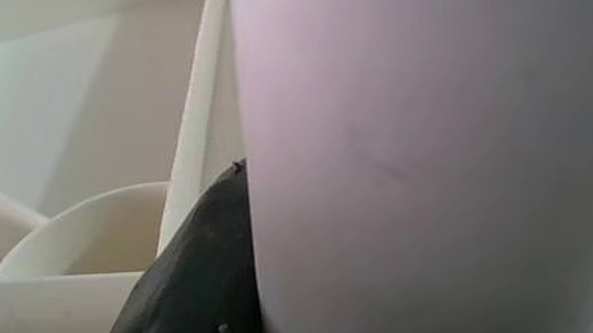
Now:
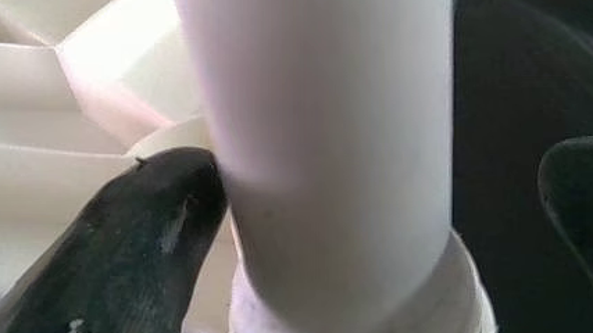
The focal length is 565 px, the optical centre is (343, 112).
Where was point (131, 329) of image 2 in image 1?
on the gripper
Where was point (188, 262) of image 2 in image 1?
on the gripper
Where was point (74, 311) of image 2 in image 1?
on the gripper
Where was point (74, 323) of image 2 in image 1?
on the gripper
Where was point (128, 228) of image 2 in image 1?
on the gripper
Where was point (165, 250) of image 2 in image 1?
on the gripper
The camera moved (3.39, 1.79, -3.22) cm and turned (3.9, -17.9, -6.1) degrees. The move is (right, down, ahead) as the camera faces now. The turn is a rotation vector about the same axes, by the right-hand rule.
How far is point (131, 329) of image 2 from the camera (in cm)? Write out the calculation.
Same point in image 1: it moves with the camera, so can't triangulate
Depth ≈ 6.5 cm
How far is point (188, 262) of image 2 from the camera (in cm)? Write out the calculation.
Same point in image 1: it moves with the camera, so can't triangulate
Depth ≈ 7.8 cm
